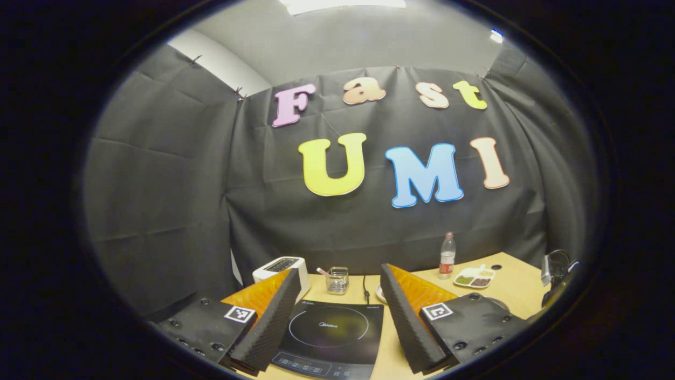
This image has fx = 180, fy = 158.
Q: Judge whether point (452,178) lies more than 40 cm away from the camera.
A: Yep.
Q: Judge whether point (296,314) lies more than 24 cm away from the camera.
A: Yep.
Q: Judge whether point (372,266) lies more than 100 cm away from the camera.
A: Nope.
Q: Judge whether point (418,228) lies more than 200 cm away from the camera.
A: Nope.
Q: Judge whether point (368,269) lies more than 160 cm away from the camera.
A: Nope.
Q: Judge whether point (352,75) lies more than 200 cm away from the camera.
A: Nope.
